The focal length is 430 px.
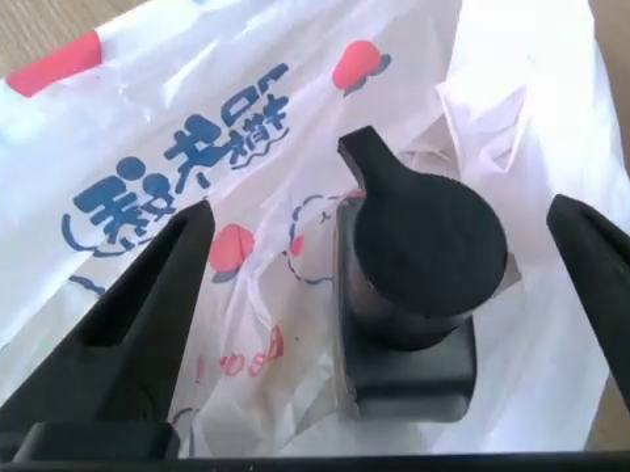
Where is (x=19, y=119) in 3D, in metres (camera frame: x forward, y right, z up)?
(0.116, -0.077, 0.030)

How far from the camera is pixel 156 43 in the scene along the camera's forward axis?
0.133m

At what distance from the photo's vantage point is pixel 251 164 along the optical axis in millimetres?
204

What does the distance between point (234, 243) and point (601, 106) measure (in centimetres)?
16.7

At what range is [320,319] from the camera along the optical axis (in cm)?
21.4

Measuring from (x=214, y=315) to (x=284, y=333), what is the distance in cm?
3.4

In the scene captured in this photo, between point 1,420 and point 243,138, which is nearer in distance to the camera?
point 1,420

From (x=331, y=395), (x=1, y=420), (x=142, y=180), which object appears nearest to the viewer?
(x=1, y=420)

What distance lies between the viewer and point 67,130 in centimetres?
12.2

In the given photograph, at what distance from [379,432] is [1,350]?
15.5 centimetres

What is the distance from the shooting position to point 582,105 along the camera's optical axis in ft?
0.532

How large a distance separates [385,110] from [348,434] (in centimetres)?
15.0

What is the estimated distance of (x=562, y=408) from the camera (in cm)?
14.5

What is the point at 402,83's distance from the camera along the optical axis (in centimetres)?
20.0

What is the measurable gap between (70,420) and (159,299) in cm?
2.7

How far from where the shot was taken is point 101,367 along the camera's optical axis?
2.77 inches

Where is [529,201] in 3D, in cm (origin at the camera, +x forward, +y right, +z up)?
(18.9, 9.9, 1.6)

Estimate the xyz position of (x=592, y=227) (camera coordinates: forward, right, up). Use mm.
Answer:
(99, 67, 2)

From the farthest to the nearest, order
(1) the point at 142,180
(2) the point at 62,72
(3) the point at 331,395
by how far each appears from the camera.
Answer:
(3) the point at 331,395, (1) the point at 142,180, (2) the point at 62,72

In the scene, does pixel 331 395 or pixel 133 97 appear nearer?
pixel 133 97

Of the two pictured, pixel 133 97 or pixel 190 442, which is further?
pixel 190 442

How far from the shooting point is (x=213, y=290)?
0.208 m

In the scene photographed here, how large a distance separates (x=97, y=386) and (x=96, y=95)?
0.299 ft
